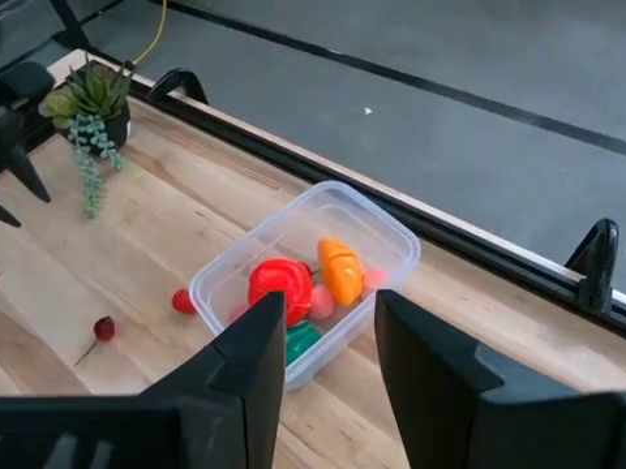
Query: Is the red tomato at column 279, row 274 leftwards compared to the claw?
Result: Yes
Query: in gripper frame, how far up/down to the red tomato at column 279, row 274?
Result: 10.3 cm down.
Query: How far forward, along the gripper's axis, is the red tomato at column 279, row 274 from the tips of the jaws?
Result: 23.1 cm forward.
